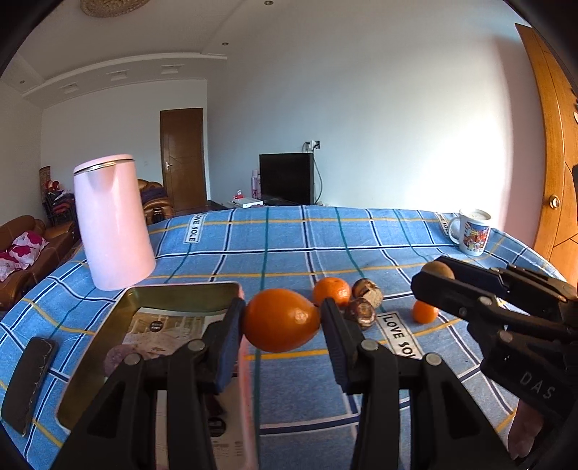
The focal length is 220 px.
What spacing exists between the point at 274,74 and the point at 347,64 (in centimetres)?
102.5

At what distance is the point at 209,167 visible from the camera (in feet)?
13.430

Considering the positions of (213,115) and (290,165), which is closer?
(290,165)

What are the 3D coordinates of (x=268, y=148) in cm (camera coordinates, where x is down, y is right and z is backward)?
(-110.7, -15.9, -230.3)

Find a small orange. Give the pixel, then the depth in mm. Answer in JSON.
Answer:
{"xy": [426, 312], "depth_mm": 214}

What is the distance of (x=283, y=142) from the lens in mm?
2064

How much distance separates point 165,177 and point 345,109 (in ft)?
11.852

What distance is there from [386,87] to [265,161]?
135.2 cm

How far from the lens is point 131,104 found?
269.4cm

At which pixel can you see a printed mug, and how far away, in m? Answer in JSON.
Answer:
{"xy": [471, 231], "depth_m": 0.371}

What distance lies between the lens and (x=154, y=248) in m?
0.424

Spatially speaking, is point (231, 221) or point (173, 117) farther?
point (173, 117)

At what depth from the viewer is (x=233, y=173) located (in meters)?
3.210

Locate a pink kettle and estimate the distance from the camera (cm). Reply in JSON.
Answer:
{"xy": [111, 228], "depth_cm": 27.1}

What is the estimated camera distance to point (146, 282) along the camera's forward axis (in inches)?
12.68

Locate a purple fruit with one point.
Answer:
[115,358]

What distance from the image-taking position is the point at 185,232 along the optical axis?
0.444 meters

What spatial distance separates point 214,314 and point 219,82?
4142mm

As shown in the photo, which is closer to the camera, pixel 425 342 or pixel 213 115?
pixel 425 342

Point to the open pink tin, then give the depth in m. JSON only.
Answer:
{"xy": [158, 293], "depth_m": 0.236}

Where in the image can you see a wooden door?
[556,163]

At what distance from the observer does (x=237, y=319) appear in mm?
99

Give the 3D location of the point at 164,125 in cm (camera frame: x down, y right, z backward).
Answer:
(-233.0, -226.0, -331.4)
